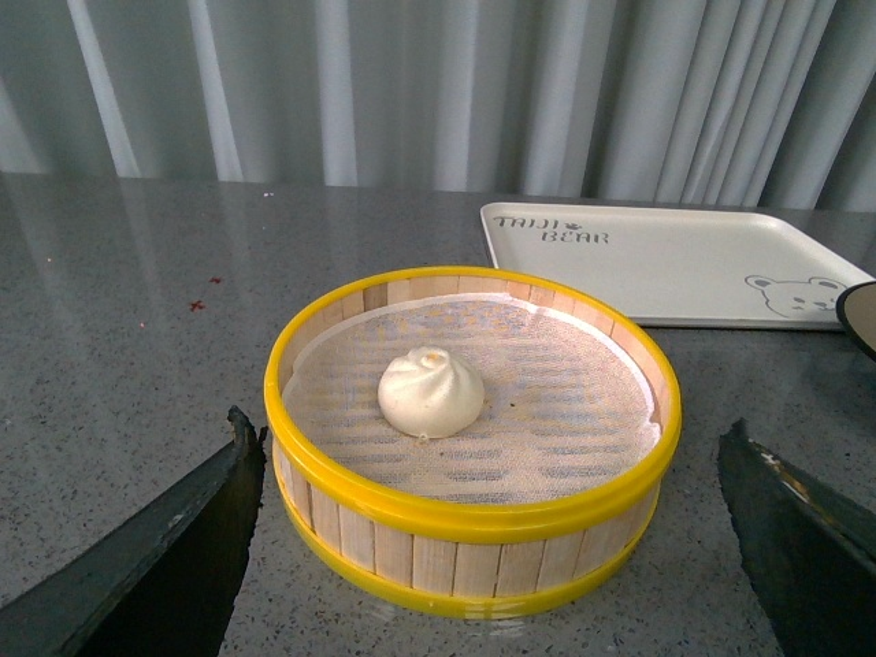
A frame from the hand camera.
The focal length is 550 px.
how wide would u say the bun is Answer: The real width of the bun is roughly 5.7 centimeters.
Checking: how far is the bun from my camera right now? Answer: Seen from the camera, the bun lies at a depth of 28.6 centimeters.
In this picture, how far from the camera is the basket? Answer: The basket appears at a camera distance of 20.6 centimeters.
Estimate the true distance between the bun at pixel column 429, row 392 and the basket at pixel column 466, row 523. Answer: Going straight from the bun to the basket covers 9.2 centimeters.
